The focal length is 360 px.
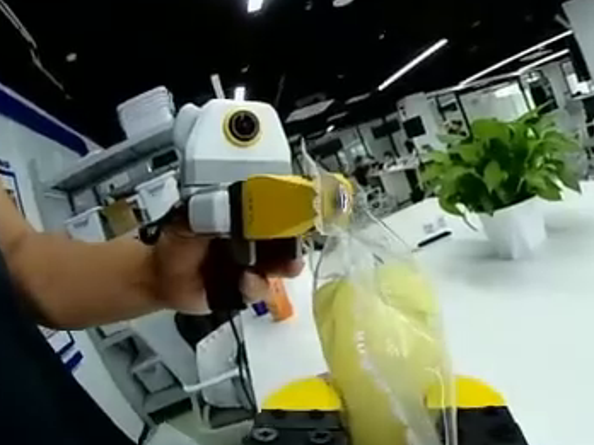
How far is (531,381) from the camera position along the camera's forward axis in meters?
0.355

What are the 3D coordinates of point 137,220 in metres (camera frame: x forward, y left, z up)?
(2.327, 1.118, 0.007)

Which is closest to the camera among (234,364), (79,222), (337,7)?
(234,364)

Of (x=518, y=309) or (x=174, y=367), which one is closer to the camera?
(x=518, y=309)

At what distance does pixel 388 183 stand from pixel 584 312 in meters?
5.750

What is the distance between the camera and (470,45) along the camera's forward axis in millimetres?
4949

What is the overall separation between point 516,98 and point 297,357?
584.1 centimetres

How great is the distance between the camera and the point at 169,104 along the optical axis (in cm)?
249.4

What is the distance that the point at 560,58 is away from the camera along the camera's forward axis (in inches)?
165.51

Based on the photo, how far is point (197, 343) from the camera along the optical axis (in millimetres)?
1524

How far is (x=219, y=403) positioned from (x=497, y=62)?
6.055 m

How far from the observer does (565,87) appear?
14.111 feet

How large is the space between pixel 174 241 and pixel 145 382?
275.3cm

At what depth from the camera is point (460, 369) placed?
1.516 feet

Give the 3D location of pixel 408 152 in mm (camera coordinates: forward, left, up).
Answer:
(5885, -1891, 1213)

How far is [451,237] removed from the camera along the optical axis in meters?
1.143

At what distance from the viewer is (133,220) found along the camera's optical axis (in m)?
2.319

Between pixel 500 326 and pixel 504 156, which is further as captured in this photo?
pixel 504 156

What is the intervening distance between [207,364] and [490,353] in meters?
1.164

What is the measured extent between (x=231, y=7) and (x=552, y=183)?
3249 millimetres

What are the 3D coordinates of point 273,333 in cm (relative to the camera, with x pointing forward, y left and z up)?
(94.9, 7.1, -29.8)

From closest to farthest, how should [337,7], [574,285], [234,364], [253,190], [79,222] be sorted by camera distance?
[253,190] → [574,285] → [234,364] → [79,222] → [337,7]
